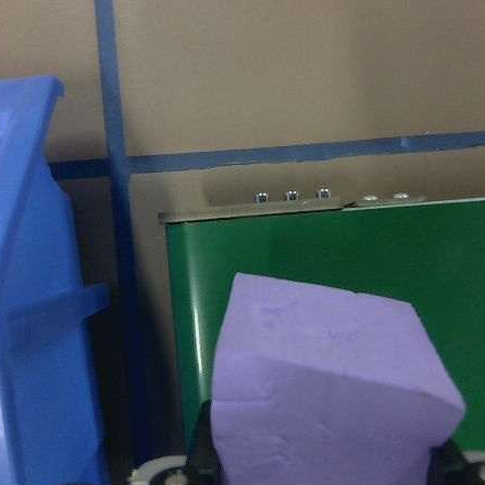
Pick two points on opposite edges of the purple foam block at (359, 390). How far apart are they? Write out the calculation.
Actual size ≈ 6.0 cm
Edge pixels: (212, 390), (456, 390)
Apparent size = 456 - 212 = 244 px
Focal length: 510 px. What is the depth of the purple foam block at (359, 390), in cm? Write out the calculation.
Distance = focal length × actual size / apparent size = 510 × 6.0 / 244 = 12.5 cm
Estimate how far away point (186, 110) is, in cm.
28.7
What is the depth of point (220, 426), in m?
0.128
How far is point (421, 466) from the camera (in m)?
0.126
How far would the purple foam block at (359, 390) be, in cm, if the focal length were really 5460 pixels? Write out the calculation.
Distance = focal length × actual size / apparent size = 5460 × 6.0 / 244 = 134.3 cm
